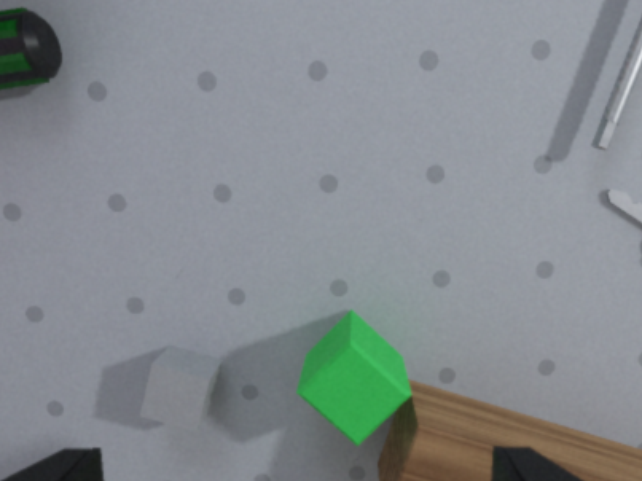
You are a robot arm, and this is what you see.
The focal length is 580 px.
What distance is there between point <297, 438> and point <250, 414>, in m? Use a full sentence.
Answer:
The actual distance between point <297, 438> and point <250, 414> is close to 0.023 meters.
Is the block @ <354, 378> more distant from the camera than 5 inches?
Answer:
yes
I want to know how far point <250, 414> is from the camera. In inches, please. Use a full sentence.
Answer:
Point <250, 414> sits 10.0 inches from the camera.
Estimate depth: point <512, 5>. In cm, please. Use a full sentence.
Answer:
Point <512, 5> lies at roughly 22.5 centimeters from the camera.
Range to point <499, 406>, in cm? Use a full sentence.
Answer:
The distance between the lens and point <499, 406> is 24.5 centimeters.
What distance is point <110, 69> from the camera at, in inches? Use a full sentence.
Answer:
Relative to the camera, point <110, 69> sits at a depth of 9.3 inches.
